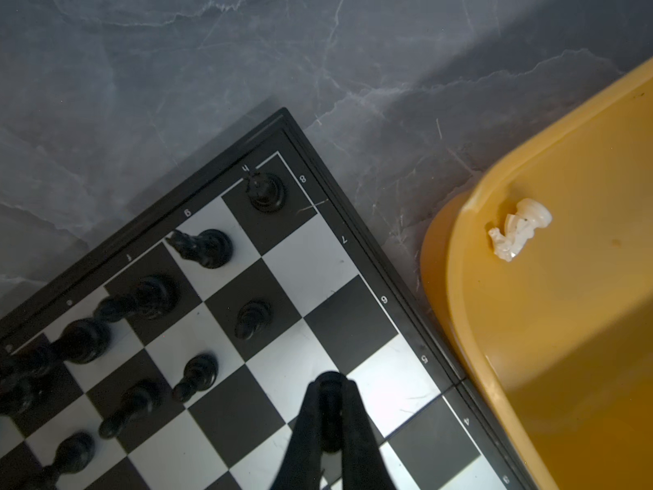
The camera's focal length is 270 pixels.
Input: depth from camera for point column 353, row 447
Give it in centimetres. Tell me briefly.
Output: From the lens, point column 353, row 447 is about 6.6 centimetres away.
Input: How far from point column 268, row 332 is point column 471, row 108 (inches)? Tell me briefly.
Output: The Euclidean distance from point column 471, row 108 to point column 268, row 332 measures 6.5 inches.
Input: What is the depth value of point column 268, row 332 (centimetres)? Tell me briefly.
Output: From the lens, point column 268, row 332 is about 14.0 centimetres away.
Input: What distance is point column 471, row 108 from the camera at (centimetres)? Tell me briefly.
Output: From the lens, point column 471, row 108 is about 16.0 centimetres away.
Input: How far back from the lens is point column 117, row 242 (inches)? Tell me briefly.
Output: The camera is separated from point column 117, row 242 by 5.4 inches.
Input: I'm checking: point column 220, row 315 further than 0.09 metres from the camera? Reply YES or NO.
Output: YES
